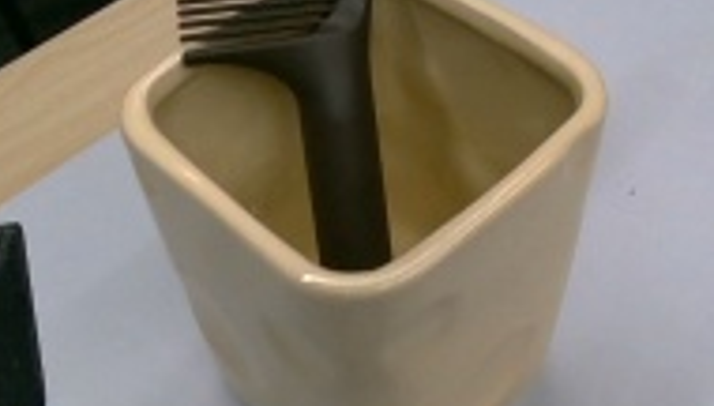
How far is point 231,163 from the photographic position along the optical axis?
204 millimetres

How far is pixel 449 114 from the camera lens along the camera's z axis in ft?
0.713

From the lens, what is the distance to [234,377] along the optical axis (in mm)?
223

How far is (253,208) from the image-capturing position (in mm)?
215

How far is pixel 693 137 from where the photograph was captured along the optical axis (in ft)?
1.005

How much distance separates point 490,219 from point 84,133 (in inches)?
10.03

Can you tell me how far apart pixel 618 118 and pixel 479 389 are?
6.21 inches

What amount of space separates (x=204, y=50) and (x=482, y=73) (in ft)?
0.216

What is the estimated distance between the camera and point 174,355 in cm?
25.9

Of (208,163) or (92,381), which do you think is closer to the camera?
(208,163)

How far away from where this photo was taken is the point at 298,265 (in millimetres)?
143

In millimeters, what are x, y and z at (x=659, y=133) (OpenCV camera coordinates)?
(115, -26, 308)

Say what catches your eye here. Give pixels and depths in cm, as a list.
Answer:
- cup (411,347): 15.7 cm

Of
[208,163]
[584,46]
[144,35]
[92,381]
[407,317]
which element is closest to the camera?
[407,317]

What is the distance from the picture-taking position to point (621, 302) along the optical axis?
26.1 centimetres

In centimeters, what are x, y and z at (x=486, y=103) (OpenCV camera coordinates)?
(3.2, -2.4, 20.3)

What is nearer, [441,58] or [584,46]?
[441,58]
